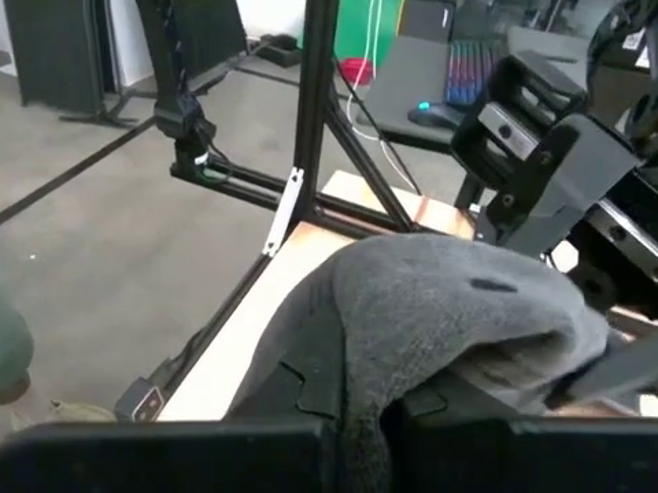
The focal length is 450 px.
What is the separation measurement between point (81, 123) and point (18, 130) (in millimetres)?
349

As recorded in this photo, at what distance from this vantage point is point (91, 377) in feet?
4.797

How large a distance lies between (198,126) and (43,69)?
8.603 ft

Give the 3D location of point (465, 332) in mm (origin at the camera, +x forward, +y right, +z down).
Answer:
(78, 23, 15)

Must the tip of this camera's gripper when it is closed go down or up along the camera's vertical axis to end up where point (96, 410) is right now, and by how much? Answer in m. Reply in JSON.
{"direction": "down", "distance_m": 0.503}

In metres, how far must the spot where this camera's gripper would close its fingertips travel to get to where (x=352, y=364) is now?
0.033

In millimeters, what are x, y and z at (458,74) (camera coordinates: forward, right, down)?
(1202, 344, -459)

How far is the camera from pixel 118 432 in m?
0.034

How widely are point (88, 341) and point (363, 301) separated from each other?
5.732 ft

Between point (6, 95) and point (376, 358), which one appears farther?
point (6, 95)

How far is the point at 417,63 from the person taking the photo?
131.2 cm

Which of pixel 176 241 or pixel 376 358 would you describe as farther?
pixel 176 241

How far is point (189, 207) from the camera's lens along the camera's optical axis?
86.54 inches

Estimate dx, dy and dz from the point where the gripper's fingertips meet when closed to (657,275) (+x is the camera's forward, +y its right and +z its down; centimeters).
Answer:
(6.4, 11.9, -0.8)

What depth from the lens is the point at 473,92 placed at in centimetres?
111.5

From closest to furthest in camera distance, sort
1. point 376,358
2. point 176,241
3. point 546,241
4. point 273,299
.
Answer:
point 376,358 → point 546,241 → point 273,299 → point 176,241

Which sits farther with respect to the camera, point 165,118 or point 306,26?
point 165,118

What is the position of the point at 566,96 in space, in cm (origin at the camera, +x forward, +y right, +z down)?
(18.8, 9.8, -6.2)

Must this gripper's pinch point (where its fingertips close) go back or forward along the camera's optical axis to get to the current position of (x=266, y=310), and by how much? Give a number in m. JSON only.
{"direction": "forward", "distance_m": 0.555}

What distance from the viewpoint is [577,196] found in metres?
0.160

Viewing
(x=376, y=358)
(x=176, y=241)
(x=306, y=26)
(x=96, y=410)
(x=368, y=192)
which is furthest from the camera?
(x=176, y=241)

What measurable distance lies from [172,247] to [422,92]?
131.4cm

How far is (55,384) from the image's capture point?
1.423 metres

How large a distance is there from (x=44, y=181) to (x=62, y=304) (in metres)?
0.900

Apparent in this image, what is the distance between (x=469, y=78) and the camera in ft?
3.880

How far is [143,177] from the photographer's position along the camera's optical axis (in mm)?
2344

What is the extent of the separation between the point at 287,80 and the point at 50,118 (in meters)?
1.708
